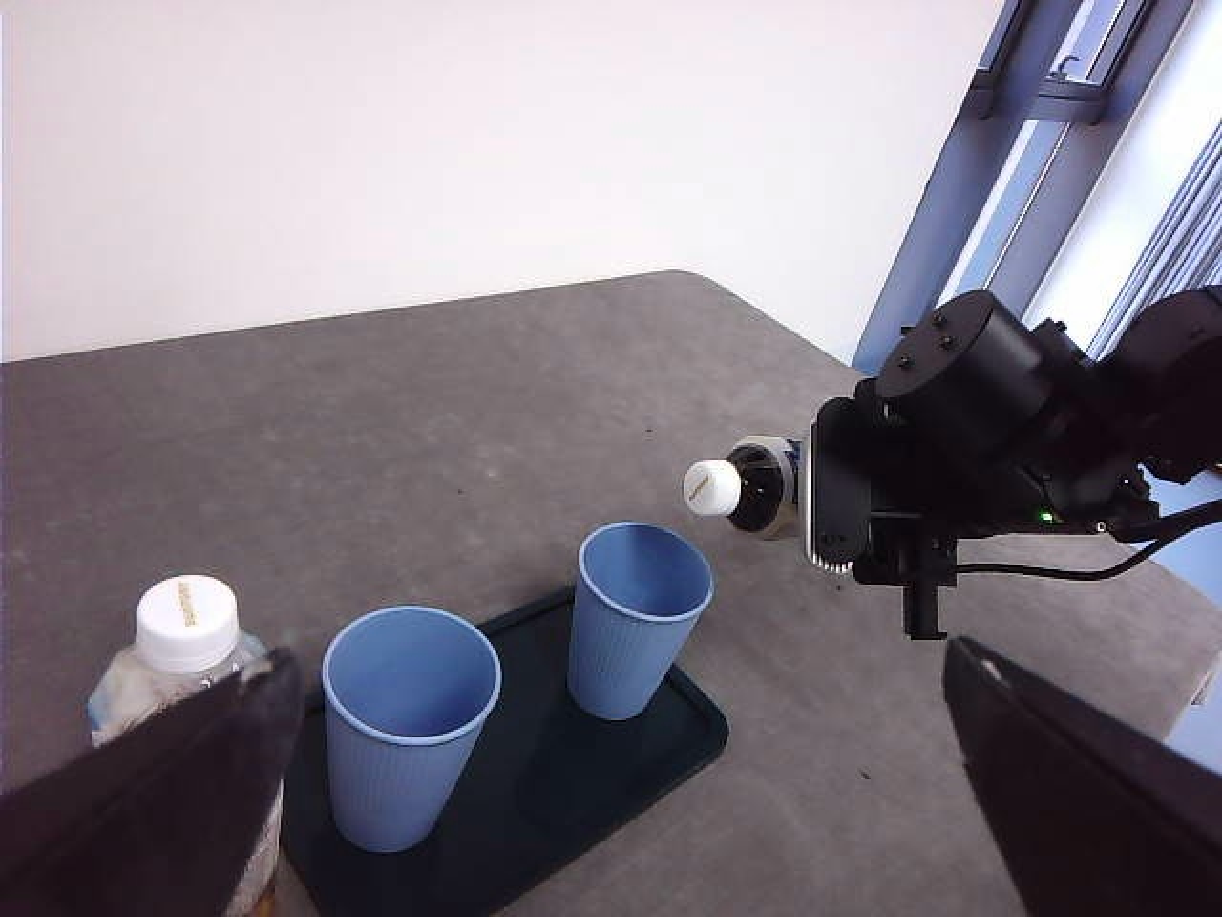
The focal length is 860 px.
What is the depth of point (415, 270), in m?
0.94
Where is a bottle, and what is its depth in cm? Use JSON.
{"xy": [749, 486], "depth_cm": 47.9}
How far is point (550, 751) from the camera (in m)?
0.54
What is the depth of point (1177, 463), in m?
0.36
